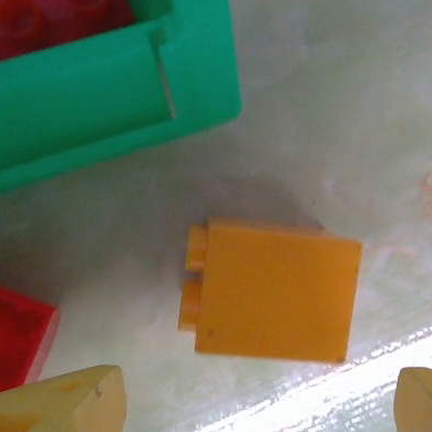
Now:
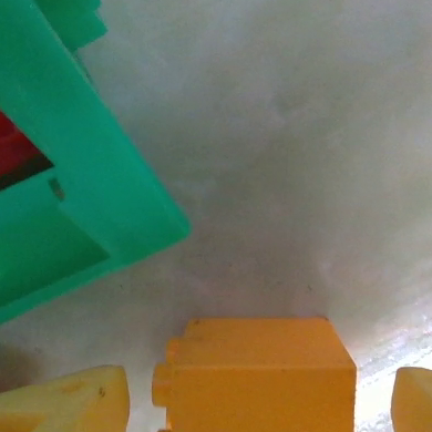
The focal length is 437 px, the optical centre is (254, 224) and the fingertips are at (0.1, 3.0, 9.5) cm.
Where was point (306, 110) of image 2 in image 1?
[327, 47]
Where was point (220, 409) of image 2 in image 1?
[248, 268]
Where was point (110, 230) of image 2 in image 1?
[189, 86]
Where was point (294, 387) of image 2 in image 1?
[311, 255]
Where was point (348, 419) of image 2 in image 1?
[351, 289]
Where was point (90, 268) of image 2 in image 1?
[154, 126]
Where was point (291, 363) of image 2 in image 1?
[311, 236]
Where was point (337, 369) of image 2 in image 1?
[349, 243]
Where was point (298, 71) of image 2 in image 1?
[324, 13]
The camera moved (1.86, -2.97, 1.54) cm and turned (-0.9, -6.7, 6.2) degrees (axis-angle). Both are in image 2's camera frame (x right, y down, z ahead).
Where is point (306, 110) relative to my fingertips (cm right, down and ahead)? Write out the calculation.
In image 1: (327, 47)
Lens distortion: small
With the camera's turn undone = (327, 47) rotated by (0.9, 6.7, -6.2) degrees = (361, 25)
Parallax in y = 25 − 110 = -85 px
Pixels from centre = 25 − 224 = -199 px
Depth = (focal length × move down − pixels from centre × move ahead) ÷ parallax = (437 × (-2.97) − (-199) × 1.54) ÷ (-85) = (-1297.89 − (-306.46)) ÷ (-85) = -991.43 ÷ (-85) = 11.7 cm
Right of the camera = (x − centre x) × depth ÷ focal length = (306 − 254) × 11.7 ÷ 437 = 1.4 cm
Down from the camera = (y − centre y) × depth ÷ focal length = (110 − 224) × 11.7 ÷ 437 = -3.1 cm
Offset = (right, down, depth) − fingertips = (1.4, -3.1, 11.7) − (0.1, 3.0, 9.5) = (1.3, -6.1, 2.2) cm
Is that point where the fingertips would close? no
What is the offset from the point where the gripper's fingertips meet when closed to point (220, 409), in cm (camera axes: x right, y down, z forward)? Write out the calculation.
In image 1: (248, 268)
Lens distortion: small
With the camera's turn undone = (248, 268) rotated by (0.9, 6.7, -6.2) degrees = (304, 259)
Parallax in y = 259 − 409 = -150 px
Pixels from centre = 259 − 224 = 35 px
Depth = (focal length × move down − pixels from centre × move ahead) ÷ parallax = (437 × (-2.97) − 35 × 1.54) ÷ (-150) = (-1297.89 − 53.9) ÷ (-150) = -1351.79 ÷ (-150) = 9.0 cm
Right of the camera = (x − centre x) × depth ÷ focal length = (220 − 254) × 9.0 ÷ 437 = -0.7 cm
Down from the camera = (y − centre y) × depth ÷ focal length = (409 − 224) × 9.0 ÷ 437 = 3.8 cm
Offset = (right, down, depth) − fingertips = (-0.7, 3.8, 9.0) − (0.1, 3.0, 9.5) = (-0.8, 0.8, -0.5) cm
Is that point where the fingertips would close? yes
